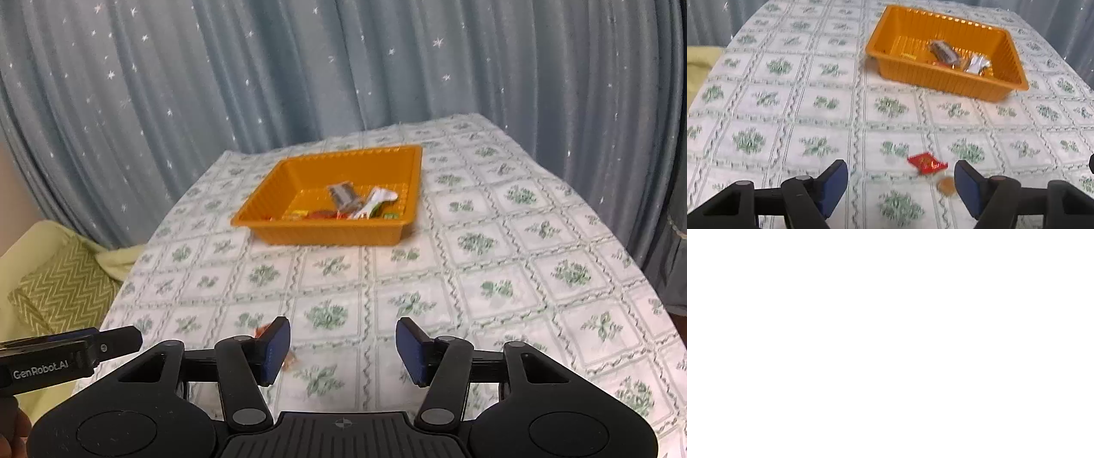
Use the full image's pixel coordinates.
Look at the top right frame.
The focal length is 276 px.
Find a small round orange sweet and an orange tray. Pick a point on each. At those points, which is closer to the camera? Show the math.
Small round orange sweet: pixel (946, 184), depth ≈ 32.8 cm
Orange tray: pixel (909, 75), depth ≈ 45.7 cm
Comparison: 32.8 < 45.7
Closer: small round orange sweet
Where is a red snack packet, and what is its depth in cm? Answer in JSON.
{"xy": [926, 163], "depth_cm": 34.4}
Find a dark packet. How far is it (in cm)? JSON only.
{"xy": [943, 50], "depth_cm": 53.9}
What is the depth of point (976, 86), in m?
0.445
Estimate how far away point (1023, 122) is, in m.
0.443
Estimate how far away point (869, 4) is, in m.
0.746
